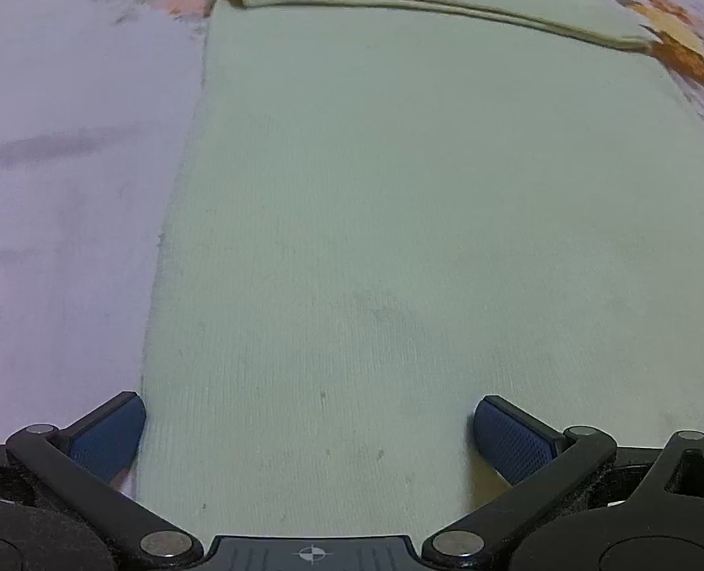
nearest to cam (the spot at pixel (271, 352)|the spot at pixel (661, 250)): the spot at pixel (271, 352)
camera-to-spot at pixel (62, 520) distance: 58 millimetres
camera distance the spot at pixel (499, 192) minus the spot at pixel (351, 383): 66 millimetres
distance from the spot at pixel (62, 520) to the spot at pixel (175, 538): 17 millimetres
